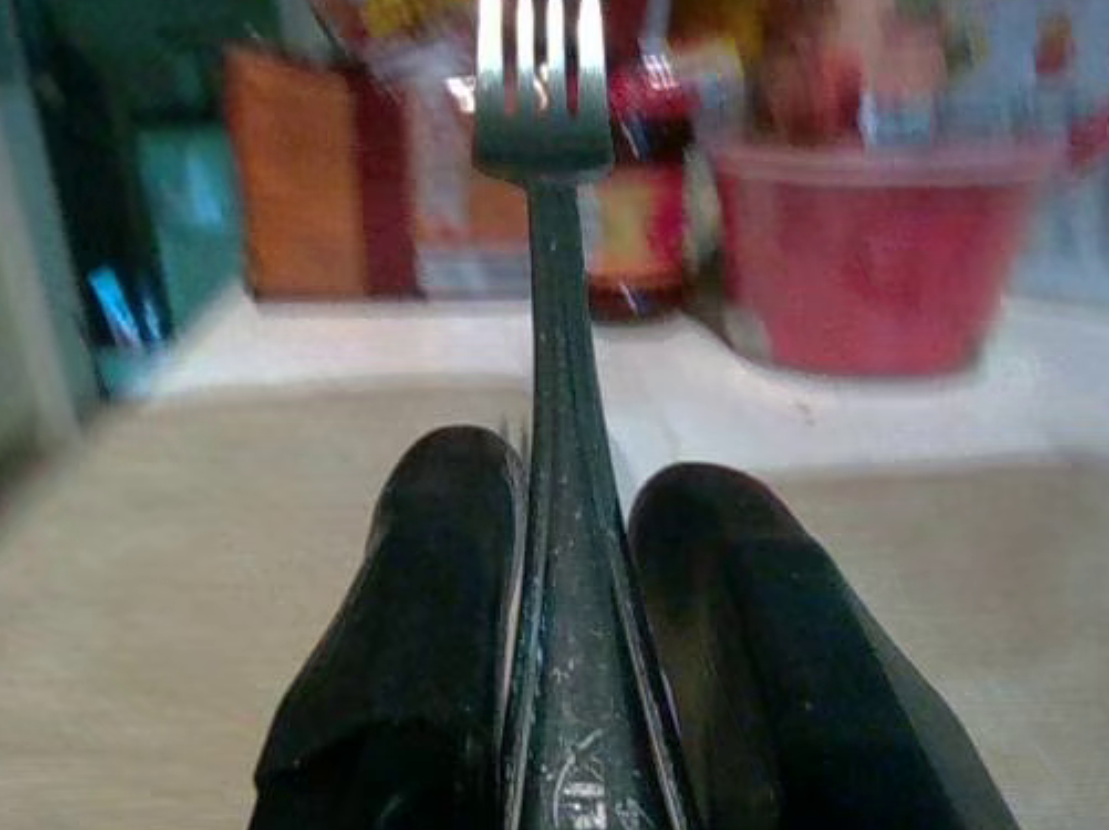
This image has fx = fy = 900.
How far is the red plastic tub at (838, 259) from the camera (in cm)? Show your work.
Physical size ≈ 10.0 cm
Endpoints: (727, 260), (1015, 258)
Size in the image = √((1015 - 727)² + (260 - 258)²) = 288 px
Depth = focal length · physical size / size in the image = 900 · 10.0 / 288 = 31.2 cm
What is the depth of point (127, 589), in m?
0.218
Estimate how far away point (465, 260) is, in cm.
43.4
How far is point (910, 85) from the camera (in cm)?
31.8
